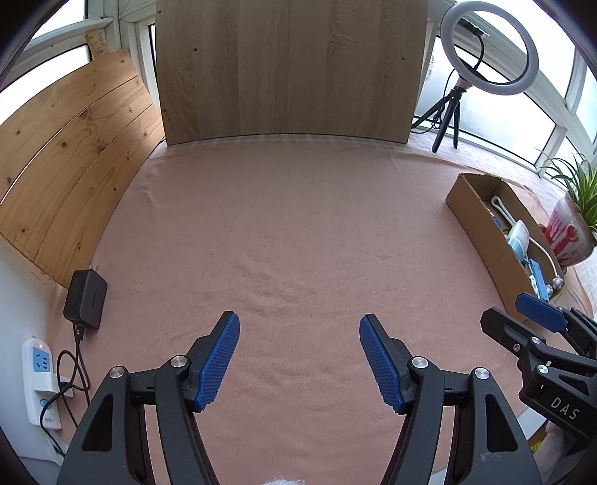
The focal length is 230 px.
Work out which of point (203, 80) and point (270, 340) is closer to the camera. Answer: Point (270, 340) is closer.
Work out which of point (407, 124) and point (273, 388) is closer to the camera. Answer: Point (273, 388) is closer.
Work out which of point (348, 207) and point (421, 183) is closer to the camera. Answer: Point (348, 207) is closer.
Any idea how far point (421, 183) is from point (273, 388)? Give it in inches. Answer: About 14.9 inches apart.
Not the pixel distance, the real one: how far is point (335, 179) from point (270, 340)? Give it in inches. Answer: I get 9.8 inches.
What is the distance between the camera and point (335, 179)? Give it in inches. Answer: The camera is 13.2 inches from point (335, 179).
how far is point (407, 124) from point (348, 207) in real life
Give it in inches. Answer: approx 11.7 inches
